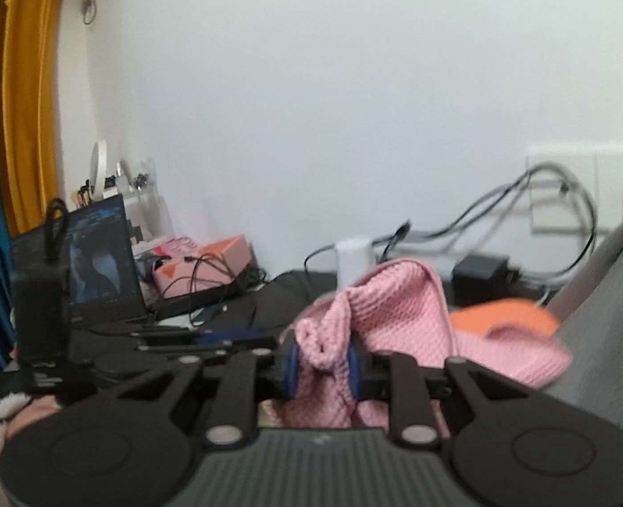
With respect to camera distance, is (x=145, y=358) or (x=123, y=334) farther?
(x=123, y=334)

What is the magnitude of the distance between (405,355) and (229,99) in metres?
0.664

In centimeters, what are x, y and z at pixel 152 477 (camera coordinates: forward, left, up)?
(4.0, 2.6, -3.6)

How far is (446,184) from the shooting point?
16.19 inches

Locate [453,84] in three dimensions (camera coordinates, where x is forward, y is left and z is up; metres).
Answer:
(0.349, -0.176, 0.212)

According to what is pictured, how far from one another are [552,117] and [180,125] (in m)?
0.801

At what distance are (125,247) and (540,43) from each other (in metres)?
0.729

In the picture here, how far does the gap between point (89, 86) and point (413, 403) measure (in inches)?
65.30

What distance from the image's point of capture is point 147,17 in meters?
0.723

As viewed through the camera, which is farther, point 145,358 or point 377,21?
point 377,21

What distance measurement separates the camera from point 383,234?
50.8 centimetres

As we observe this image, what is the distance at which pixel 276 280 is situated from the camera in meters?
0.587

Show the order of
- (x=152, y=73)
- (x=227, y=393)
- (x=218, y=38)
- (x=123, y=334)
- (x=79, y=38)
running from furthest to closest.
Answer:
1. (x=79, y=38)
2. (x=152, y=73)
3. (x=218, y=38)
4. (x=123, y=334)
5. (x=227, y=393)

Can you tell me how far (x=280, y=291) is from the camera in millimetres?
537

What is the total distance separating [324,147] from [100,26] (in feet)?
4.243

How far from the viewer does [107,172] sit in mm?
1160

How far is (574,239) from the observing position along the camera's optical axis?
311 mm

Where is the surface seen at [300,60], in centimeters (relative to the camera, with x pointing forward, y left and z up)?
(48.2, 2.0, 31.7)

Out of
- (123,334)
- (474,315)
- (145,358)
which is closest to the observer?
(145,358)

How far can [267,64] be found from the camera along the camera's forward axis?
1.727 feet

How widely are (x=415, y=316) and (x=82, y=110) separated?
1574 millimetres

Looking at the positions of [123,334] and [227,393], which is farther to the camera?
[123,334]

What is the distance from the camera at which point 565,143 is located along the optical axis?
0.930ft
